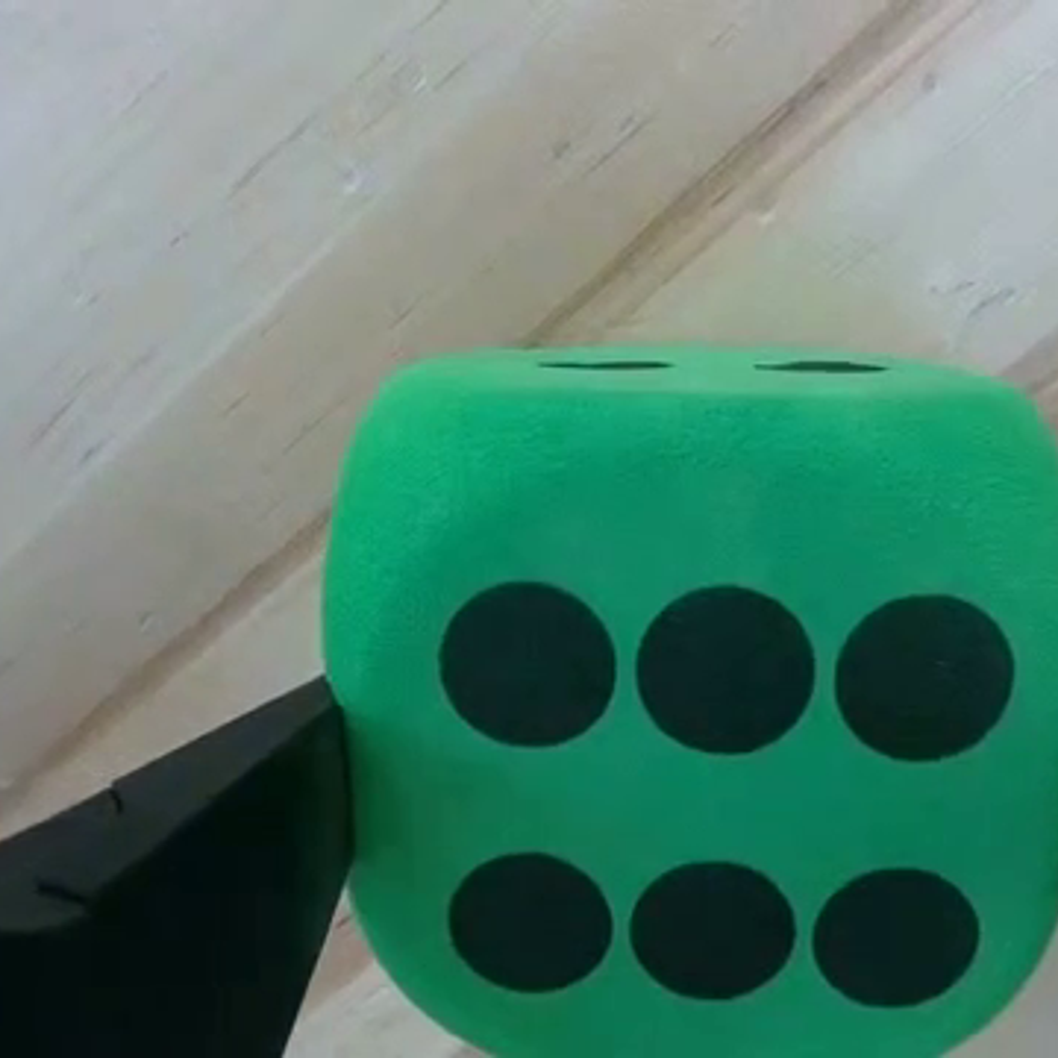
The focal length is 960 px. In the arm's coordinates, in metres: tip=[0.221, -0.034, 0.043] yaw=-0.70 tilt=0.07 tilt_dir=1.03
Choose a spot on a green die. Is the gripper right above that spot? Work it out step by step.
Green die: pixel (715, 633)
Going straight down, the gripper lands at: (710, 703)
Gap right in the picture: about -0.001 m
Gap up in the picture: about 0.016 m
Picture right, in the arm's axes = (cos(yaw), sin(yaw)) = (cos(-0.70), sin(-0.70)) = (0.765, -0.644)
Picture up, in the arm's axes = (-sin(yaw), cos(yaw)) = (0.644, 0.765)
Move = gap right * picture right + gap up * picture up = -0.001 * (0.765, -0.644) + 0.016 * (0.644, 0.765) = (0.010, 0.013) m
New position = tip + move = (0.221, -0.034) + (0.010, 0.013) = (0.231, -0.021) m
Length of the move = sqrt(0.010^2 + 0.013^2) = 0.016 m
Lined up (within 0.02 m)? 0.016 < 0.02, so yes
